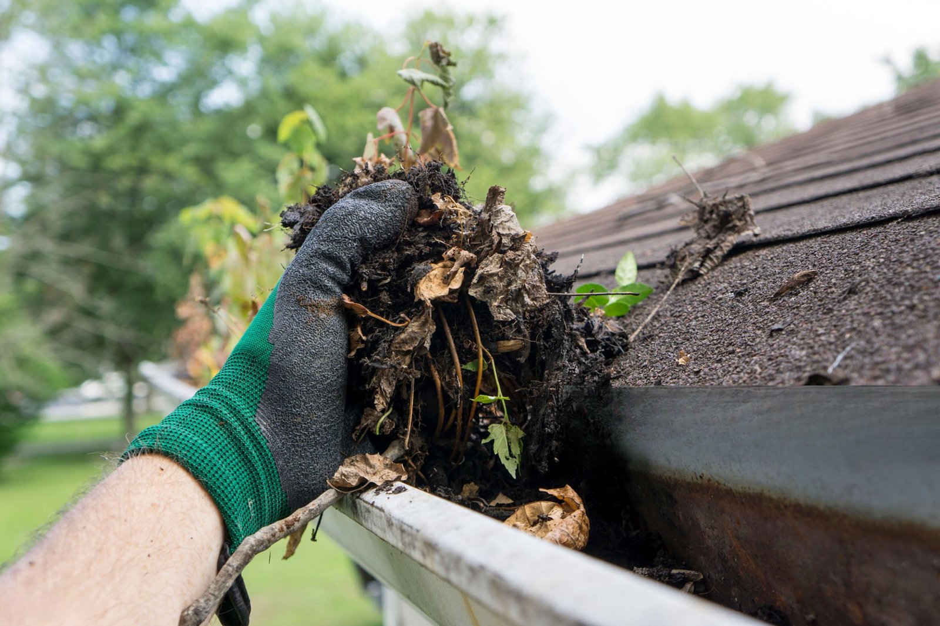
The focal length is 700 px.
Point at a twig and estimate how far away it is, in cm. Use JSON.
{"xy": [262, 545], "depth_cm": 27.4}
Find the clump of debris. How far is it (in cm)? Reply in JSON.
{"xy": [465, 339], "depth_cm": 31.1}
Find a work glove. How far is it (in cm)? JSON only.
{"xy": [285, 378], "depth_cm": 30.5}
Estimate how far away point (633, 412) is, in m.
0.283
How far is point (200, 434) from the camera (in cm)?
29.0
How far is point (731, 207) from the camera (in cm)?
40.1
